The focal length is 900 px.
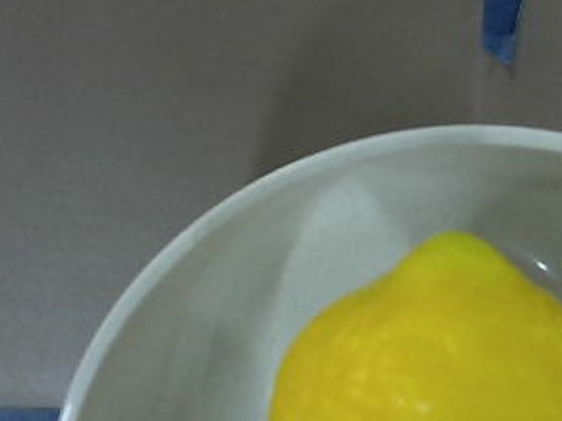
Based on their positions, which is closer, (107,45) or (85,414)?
(85,414)

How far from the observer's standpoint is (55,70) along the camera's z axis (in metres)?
0.224

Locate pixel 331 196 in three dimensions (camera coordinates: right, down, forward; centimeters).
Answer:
(1.2, -0.3, 21.0)

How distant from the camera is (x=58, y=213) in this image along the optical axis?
0.232 m

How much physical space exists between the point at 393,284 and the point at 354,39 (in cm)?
8.5

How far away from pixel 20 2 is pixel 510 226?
131 millimetres

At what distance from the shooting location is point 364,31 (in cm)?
21.4

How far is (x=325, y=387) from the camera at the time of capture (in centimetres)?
14.0

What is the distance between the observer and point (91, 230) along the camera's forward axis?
0.232 metres

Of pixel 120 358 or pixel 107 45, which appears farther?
pixel 107 45

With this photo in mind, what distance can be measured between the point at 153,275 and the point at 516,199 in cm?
8.7

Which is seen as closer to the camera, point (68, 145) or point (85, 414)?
point (85, 414)

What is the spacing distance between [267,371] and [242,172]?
0.049m

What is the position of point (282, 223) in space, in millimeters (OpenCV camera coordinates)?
(1, 3, 211)

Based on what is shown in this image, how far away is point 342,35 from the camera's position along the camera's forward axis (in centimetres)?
21.5

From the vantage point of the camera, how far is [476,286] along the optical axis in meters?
0.144

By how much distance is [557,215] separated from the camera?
21.3 centimetres

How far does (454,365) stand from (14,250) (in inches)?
5.48

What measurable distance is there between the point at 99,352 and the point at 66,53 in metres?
0.082

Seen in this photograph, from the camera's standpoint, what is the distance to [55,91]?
22.5cm

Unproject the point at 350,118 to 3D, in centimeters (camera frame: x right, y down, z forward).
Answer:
(1.7, -2.3, 21.9)
